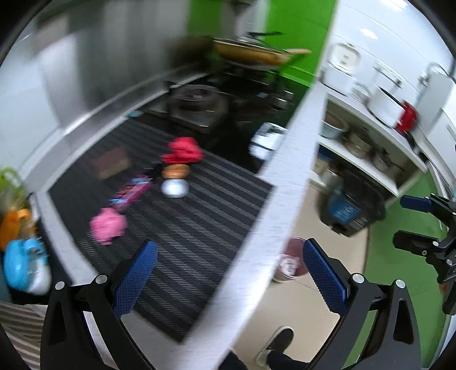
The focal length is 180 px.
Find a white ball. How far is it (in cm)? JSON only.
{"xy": [174, 187], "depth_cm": 27.6}
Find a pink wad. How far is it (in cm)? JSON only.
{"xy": [108, 225], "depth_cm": 20.3}
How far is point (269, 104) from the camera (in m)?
0.497
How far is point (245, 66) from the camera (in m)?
0.541
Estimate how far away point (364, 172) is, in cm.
103.1
